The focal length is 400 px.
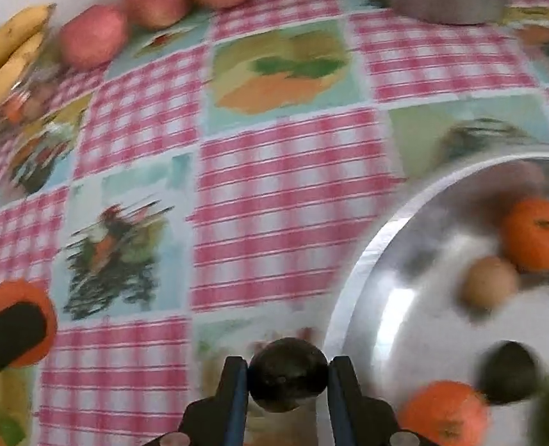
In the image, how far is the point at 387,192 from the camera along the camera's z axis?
0.694ft

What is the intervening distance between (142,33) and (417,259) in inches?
15.17

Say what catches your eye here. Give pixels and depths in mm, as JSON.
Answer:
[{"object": "small dark round fruit", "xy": [289, 375], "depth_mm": 109}, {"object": "brownish fruit", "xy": [491, 283], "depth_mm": 155}]

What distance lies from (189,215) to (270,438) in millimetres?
140

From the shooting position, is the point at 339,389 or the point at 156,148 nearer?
the point at 339,389

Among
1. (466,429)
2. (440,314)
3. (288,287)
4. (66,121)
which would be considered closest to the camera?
(466,429)

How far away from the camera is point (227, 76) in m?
0.294

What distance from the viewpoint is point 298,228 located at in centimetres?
21.6

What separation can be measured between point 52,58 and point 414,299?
0.450 meters

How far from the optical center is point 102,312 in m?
0.228

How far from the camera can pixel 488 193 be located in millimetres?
175

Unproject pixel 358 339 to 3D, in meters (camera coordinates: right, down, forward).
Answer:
(0.036, 0.050, 0.161)

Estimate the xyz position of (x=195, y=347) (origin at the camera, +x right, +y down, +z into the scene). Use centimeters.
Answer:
(-4.3, 6.6, 20.1)

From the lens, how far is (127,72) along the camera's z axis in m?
0.349

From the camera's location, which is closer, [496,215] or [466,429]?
[466,429]

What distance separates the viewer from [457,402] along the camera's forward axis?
0.419 ft

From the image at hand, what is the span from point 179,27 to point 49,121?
16.8cm

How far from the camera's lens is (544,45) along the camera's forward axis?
0.234 meters
